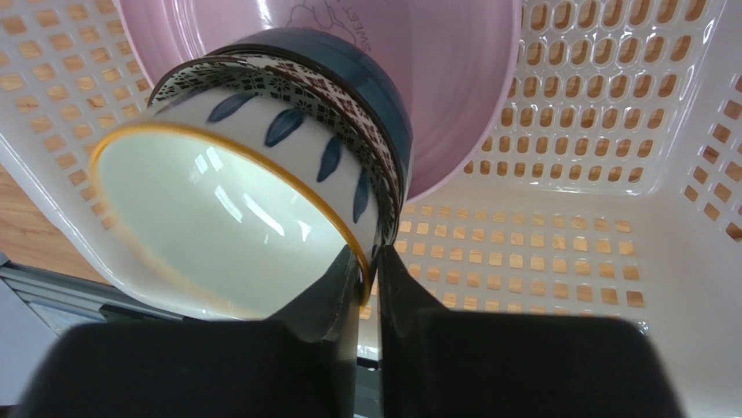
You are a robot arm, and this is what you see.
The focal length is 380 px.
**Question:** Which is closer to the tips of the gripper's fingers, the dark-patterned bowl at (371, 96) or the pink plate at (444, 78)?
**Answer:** dark-patterned bowl

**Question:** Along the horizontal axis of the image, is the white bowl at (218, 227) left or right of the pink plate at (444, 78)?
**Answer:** left

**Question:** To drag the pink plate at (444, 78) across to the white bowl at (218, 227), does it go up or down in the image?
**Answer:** down

